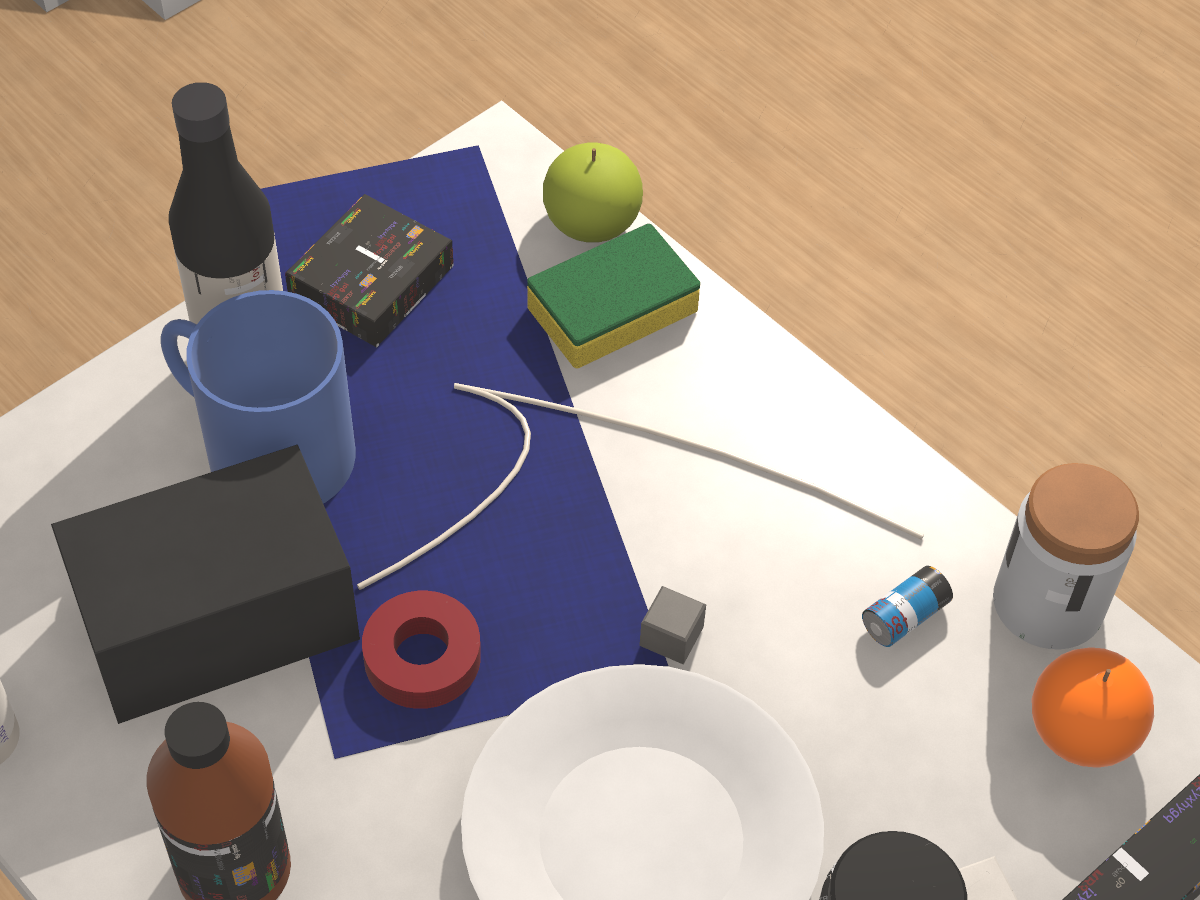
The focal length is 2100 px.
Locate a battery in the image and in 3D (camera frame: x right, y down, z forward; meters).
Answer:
[907, 606], at (0.180, 0.091, 1.230)

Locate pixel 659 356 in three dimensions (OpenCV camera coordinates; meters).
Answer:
(0.039, -0.061, 1.367)

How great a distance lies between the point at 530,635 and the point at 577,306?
0.756ft

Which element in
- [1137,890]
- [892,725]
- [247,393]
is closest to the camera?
[1137,890]

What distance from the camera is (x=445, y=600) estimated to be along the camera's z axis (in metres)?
1.231

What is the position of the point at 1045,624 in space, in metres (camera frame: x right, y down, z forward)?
(0.258, 0.101, 1.218)

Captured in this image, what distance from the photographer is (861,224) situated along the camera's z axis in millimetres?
2294

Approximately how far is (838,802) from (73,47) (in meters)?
1.591

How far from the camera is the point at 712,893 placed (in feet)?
3.755

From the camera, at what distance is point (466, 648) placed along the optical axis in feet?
3.979

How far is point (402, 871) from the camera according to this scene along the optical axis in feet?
3.780

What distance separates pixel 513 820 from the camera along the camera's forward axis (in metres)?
1.161

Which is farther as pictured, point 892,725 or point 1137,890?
point 892,725

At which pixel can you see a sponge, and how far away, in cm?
(612, 295), 135.6 cm

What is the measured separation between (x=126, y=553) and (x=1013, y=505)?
3.708 feet

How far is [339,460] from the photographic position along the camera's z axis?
4.190ft

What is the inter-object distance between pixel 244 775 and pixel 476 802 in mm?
157

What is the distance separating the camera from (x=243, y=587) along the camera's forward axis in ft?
3.812

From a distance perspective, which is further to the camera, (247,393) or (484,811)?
(247,393)
